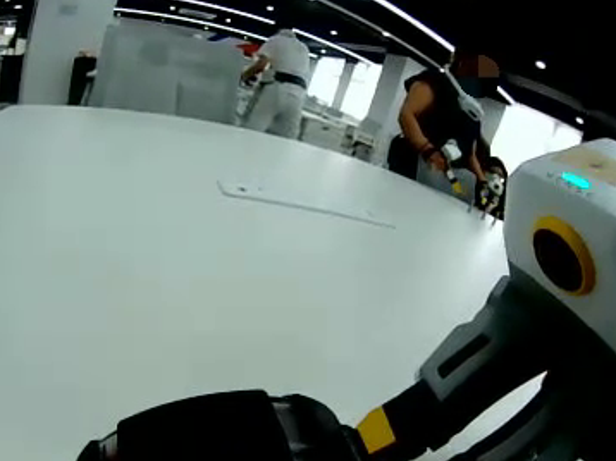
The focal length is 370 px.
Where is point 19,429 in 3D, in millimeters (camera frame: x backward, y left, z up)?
(-107, 128, -85)

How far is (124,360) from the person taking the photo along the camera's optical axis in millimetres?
173

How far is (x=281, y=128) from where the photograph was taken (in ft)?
9.089

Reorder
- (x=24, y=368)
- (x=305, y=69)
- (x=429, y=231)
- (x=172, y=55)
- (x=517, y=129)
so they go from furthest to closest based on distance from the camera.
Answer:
(x=517, y=129) > (x=305, y=69) > (x=172, y=55) > (x=429, y=231) > (x=24, y=368)

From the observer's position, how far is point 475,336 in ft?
0.460

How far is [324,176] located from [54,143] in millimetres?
549

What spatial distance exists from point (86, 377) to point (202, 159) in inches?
20.20

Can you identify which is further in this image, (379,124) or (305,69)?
(379,124)

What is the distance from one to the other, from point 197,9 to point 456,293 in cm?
697.9

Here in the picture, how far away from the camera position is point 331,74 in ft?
20.838

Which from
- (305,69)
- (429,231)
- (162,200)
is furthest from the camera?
(305,69)

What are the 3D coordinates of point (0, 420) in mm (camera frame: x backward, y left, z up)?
(-104, 139, -81)

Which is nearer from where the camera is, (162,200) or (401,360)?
(401,360)

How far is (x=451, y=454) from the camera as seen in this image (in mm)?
197

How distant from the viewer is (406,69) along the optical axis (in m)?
5.843

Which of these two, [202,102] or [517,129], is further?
[517,129]

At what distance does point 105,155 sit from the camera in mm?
492

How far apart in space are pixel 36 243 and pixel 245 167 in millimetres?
443

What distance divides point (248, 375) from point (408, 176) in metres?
1.453

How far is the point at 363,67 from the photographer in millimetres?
6290

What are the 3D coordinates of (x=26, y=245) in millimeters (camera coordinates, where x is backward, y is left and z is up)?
(-230, 223, 0)

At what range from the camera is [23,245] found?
0.228m

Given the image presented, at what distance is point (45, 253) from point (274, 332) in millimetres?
189
